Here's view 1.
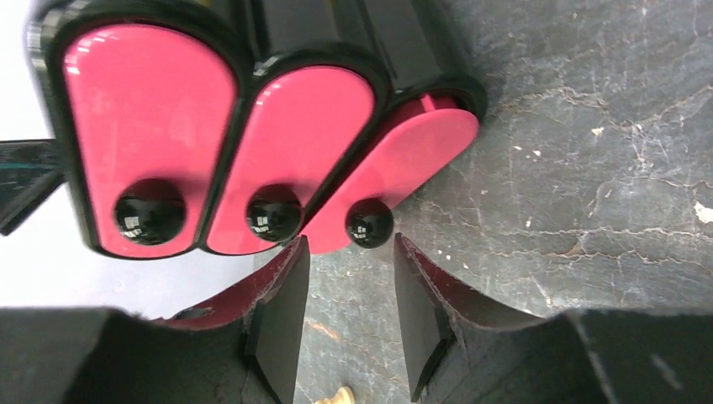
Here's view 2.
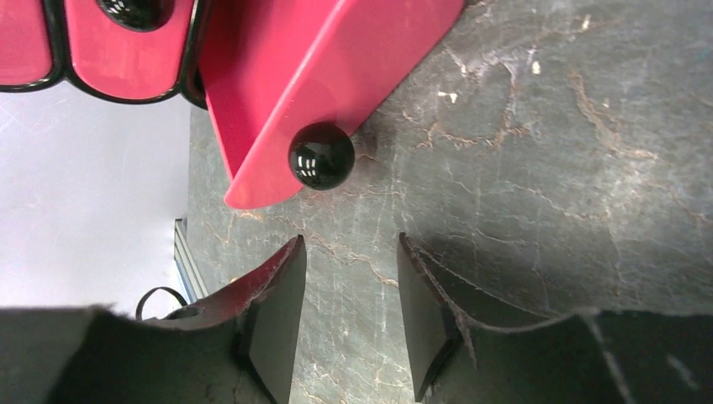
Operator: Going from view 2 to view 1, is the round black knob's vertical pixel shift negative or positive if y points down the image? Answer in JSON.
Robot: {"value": "positive"}
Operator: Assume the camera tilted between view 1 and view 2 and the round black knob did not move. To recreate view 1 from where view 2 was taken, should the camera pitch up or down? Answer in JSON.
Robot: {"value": "up"}
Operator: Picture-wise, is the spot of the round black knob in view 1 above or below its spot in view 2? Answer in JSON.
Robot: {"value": "below"}
